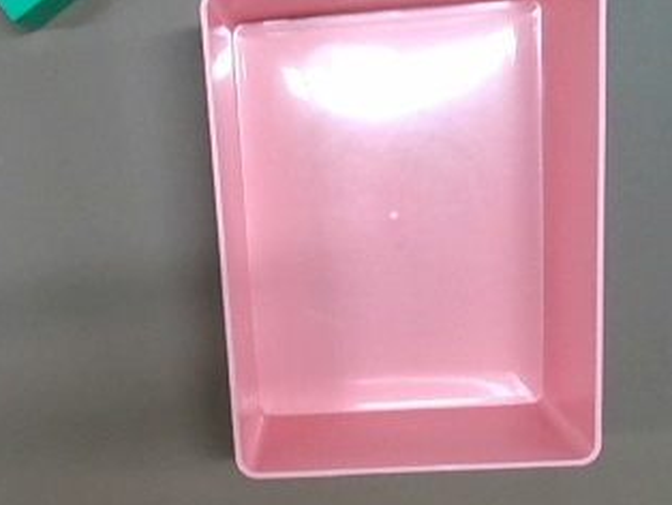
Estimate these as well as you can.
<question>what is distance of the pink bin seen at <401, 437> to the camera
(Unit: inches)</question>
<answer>23.8 in</answer>
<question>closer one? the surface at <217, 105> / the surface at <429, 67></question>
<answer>the surface at <217, 105></answer>
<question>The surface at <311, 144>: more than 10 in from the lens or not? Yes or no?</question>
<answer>yes</answer>
